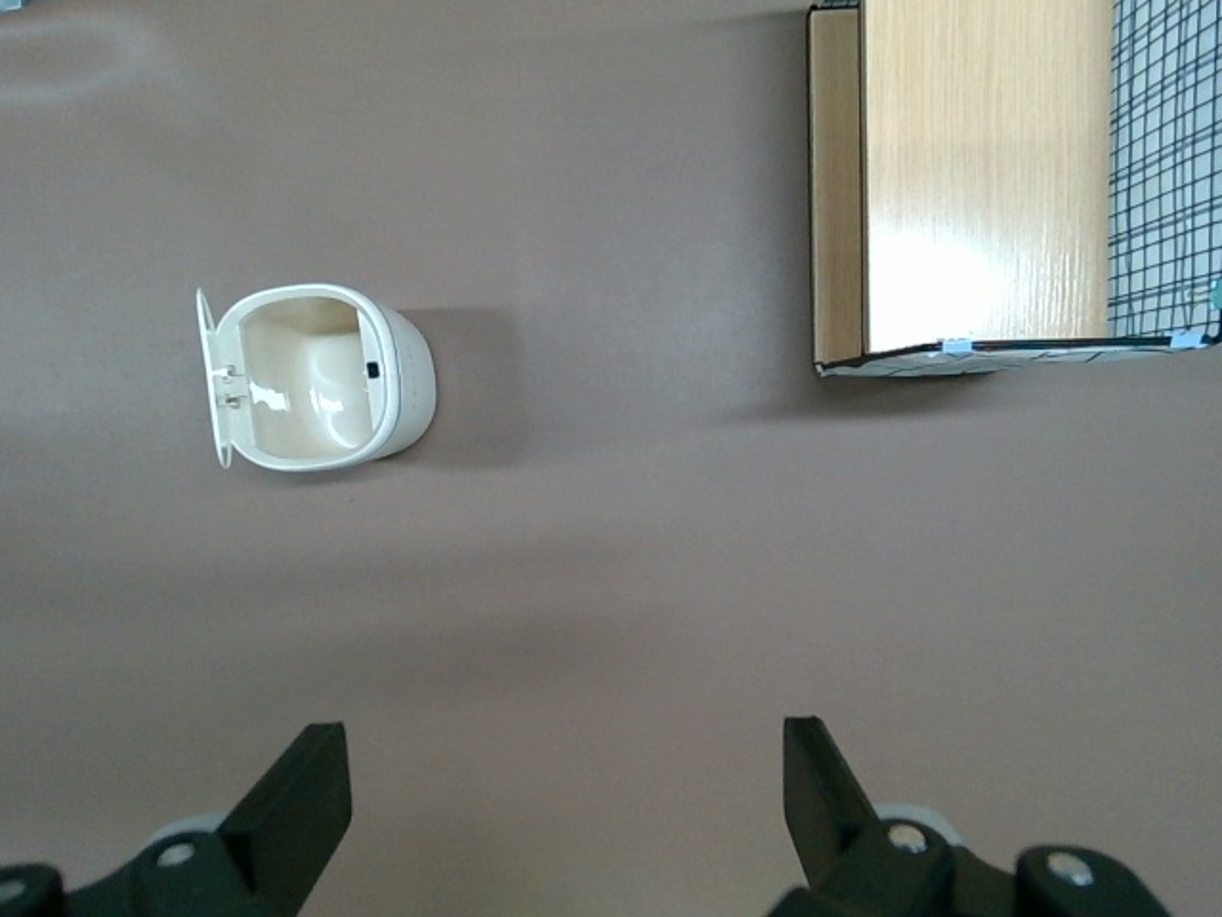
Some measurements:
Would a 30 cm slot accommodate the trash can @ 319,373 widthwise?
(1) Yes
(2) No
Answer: 1
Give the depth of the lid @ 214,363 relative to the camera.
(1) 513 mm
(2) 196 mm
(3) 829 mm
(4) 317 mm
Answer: 1
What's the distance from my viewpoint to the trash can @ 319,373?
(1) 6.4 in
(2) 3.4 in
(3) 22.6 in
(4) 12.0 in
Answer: 3
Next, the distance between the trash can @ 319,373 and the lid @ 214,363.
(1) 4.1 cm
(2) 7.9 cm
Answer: 2
